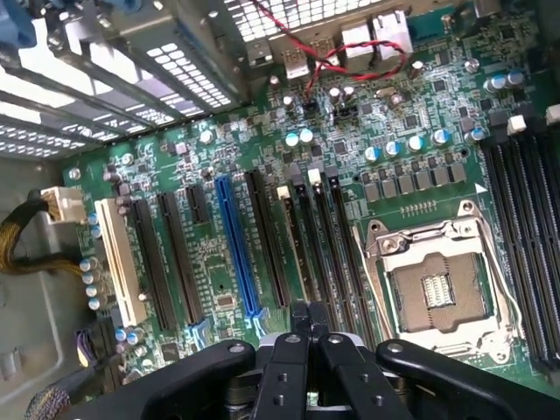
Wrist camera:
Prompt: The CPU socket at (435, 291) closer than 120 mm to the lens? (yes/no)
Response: no

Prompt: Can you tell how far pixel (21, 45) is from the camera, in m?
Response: around 0.120 m

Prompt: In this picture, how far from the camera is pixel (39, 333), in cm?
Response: around 20.7 cm

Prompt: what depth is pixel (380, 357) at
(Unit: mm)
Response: around 101 mm

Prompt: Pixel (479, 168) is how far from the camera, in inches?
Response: around 8.1 in

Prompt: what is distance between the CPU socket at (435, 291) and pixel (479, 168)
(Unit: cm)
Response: around 8.0 cm

